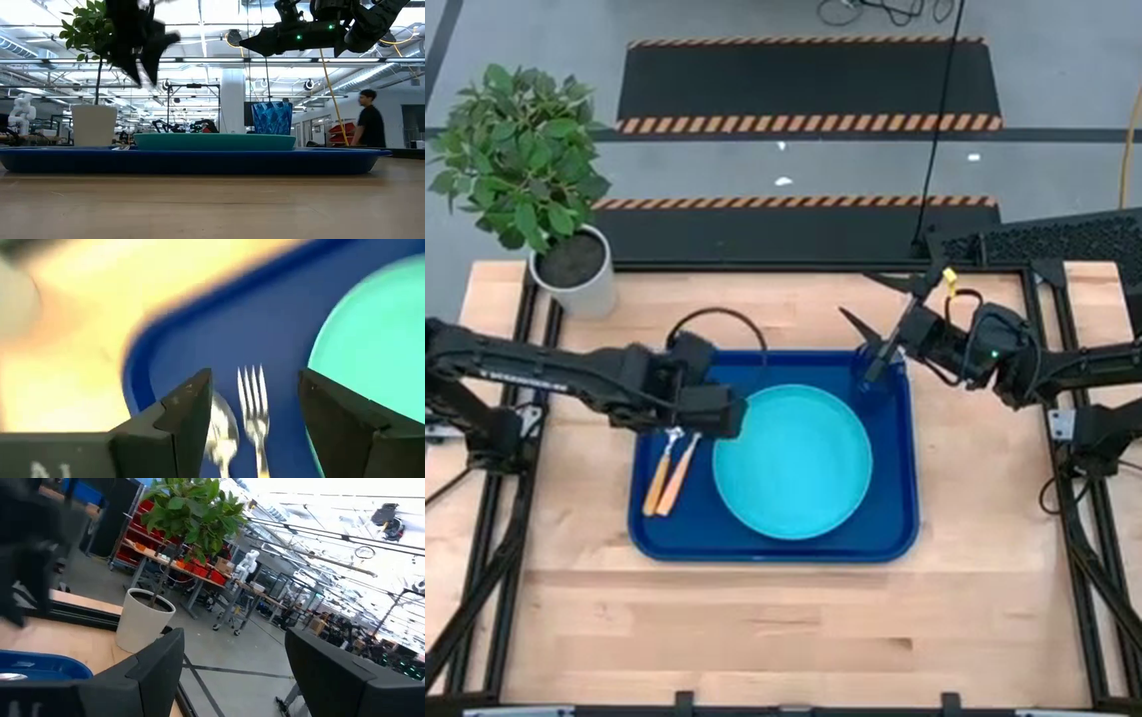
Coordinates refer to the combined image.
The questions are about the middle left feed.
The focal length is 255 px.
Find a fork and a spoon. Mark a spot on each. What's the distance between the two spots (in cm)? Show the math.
Fork: at (252, 401), depth ≈ 24.3 cm
Spoon: at (220, 426), depth ≈ 23.2 cm
Difference across the image ≈ 3.7 cm
Depth difference = 24.3 - 23.2 = 1.1 cm
Total distance = √(difference across the image² + depth difference²) = √(3.7² + 1.1²) = 3.9 cm
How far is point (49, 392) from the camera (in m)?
0.271
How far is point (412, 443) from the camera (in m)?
0.047
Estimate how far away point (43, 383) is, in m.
0.274
